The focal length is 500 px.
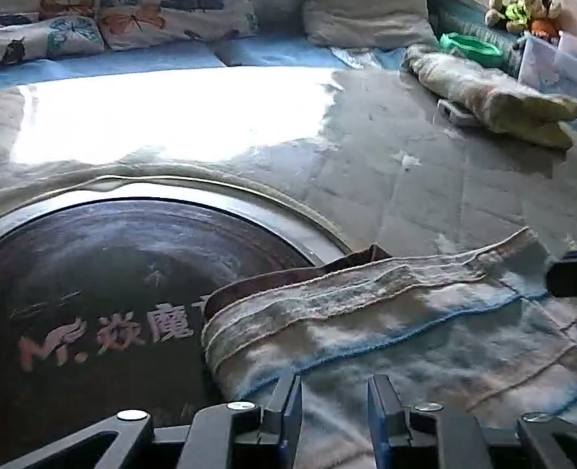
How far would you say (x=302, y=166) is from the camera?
1.249 feet

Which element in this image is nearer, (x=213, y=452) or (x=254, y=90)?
(x=213, y=452)

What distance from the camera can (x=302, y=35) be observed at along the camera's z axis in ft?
6.28

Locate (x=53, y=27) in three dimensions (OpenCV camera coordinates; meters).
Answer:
(-0.792, -0.686, 1.415)

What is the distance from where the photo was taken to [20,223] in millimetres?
284

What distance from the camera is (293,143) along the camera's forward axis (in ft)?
1.33

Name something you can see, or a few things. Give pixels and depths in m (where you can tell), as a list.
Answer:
- dark round glass inset (63, 302)
- sofa (264, 51): 1.672 m
- bench (466, 168): 0.430 m
- garment (399, 330)

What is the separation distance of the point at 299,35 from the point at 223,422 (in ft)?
6.57

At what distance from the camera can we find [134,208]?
0.31 metres

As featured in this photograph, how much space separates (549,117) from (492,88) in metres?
0.08

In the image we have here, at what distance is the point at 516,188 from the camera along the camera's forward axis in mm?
420

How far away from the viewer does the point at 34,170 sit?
32.6 cm

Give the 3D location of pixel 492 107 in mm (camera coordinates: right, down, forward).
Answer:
(215, -139, 490)

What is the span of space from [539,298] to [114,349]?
23.1 cm

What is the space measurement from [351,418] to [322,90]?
409mm

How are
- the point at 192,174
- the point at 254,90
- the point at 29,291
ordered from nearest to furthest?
the point at 29,291
the point at 192,174
the point at 254,90

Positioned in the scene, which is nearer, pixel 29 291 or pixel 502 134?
pixel 29 291

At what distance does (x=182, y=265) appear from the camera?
28.0 centimetres
